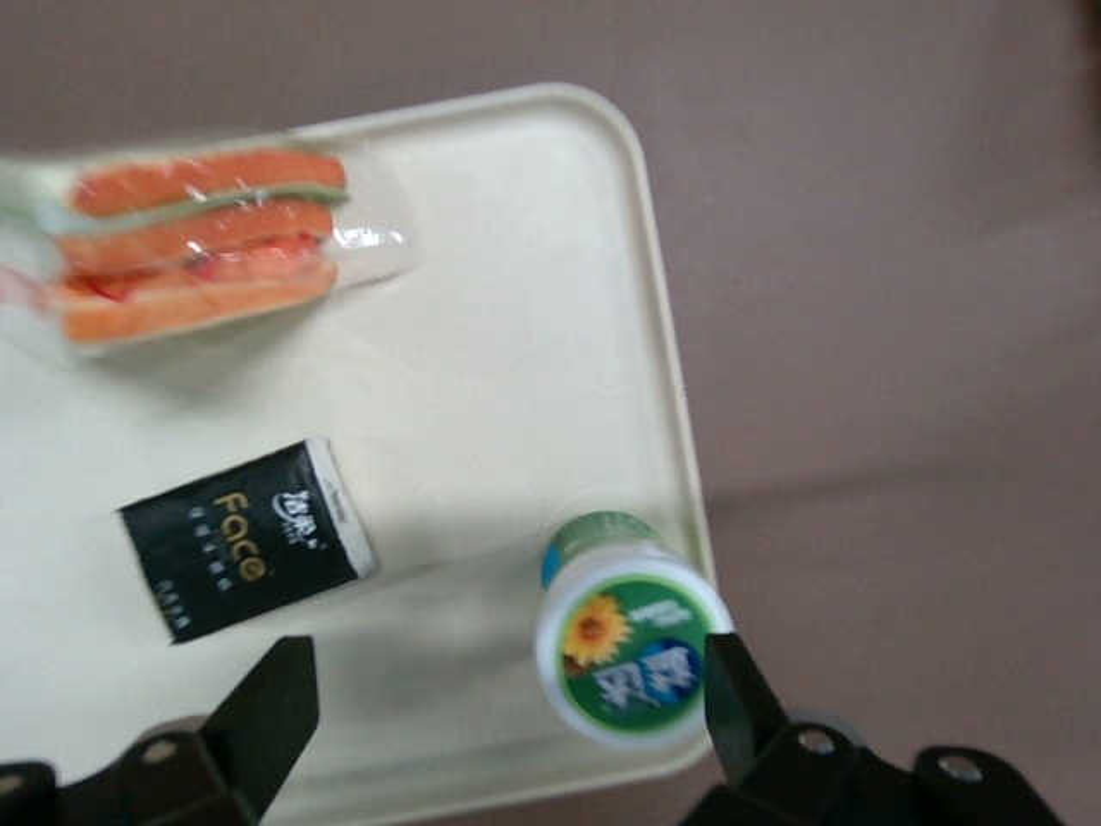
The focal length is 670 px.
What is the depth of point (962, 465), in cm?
26.6
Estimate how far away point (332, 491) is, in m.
0.24
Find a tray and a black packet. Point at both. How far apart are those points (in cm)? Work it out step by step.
Tray: pixel (494, 394), depth ≈ 26.0 cm
Black packet: pixel (246, 541), depth ≈ 23.3 cm
Offset in the image plane ≈ 10.0 cm
Depth offset = 26.0 - 23.3 = 2.7 cm
Total distance = √(offset in the image plane² + depth offset²) = √(10.0² + 2.7²) = 10.4 cm
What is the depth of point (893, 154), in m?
0.26
